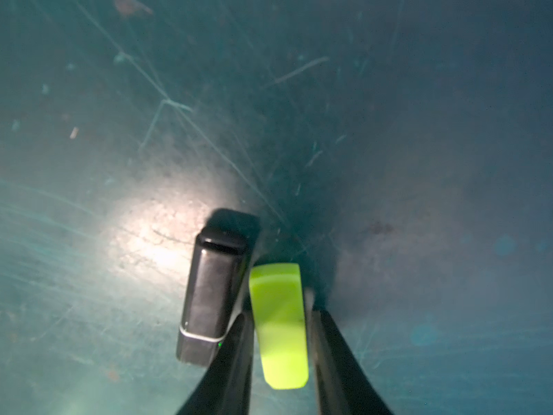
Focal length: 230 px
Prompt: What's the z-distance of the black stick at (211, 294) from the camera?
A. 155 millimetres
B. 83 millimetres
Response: B

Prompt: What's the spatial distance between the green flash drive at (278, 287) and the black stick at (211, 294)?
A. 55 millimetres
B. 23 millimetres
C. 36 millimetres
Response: B

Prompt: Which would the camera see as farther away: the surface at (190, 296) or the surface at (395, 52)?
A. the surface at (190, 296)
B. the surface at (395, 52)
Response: A

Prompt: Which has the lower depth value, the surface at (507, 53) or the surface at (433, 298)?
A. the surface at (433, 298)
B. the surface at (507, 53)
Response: B

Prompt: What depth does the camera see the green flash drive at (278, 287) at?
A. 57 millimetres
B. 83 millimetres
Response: B

